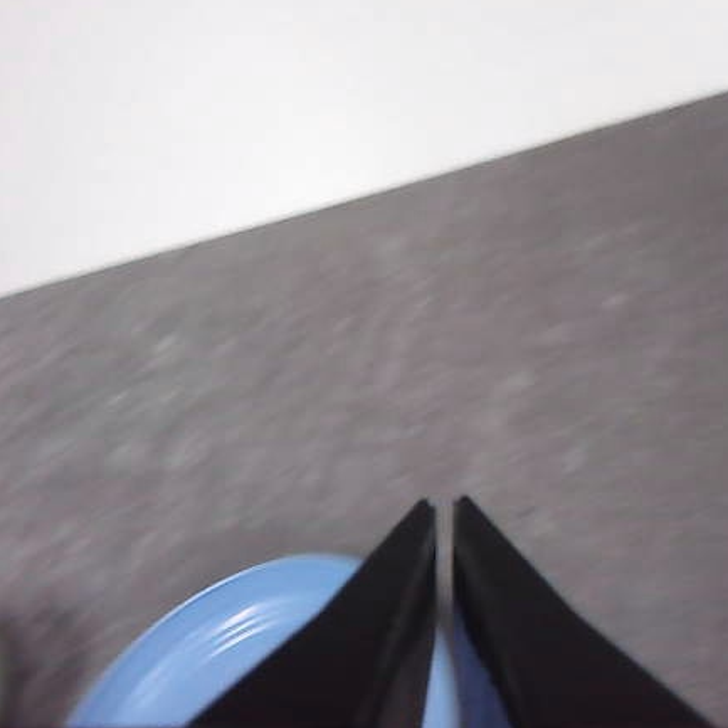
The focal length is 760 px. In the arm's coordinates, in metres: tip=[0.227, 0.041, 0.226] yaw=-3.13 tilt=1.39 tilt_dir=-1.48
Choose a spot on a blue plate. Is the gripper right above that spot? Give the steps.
Blue plate: at (216, 656)
Spot straight below the gripper: below the picture
Gap right in the picture ≈ -0.202 m
Gap up in the picture ≈ 0.149 m
Picture right, in the arm's axes = (cos(yaw), sin(yaw)) = (cos(-3.13), sin(-3.13)) = (-1.000, -0.012)
Picture up, in the arm's axes = (-sin(yaw), cos(yaw)) = (0.012, -1.000)
Move = gap right × picture right + gap up × picture up = -0.202 × (-1.000, -0.012) + 0.149 × (0.012, -1.000) = (0.204, -0.147) m
New position = tip + move = (0.227, 0.041) + (0.204, -0.147) = (0.431, -0.106) m
Distance to move = √(0.204² + (-0.147)²) = 0.251 m
Lined up (within 0.02 m)? 0.251 ≥ 0.02, so no
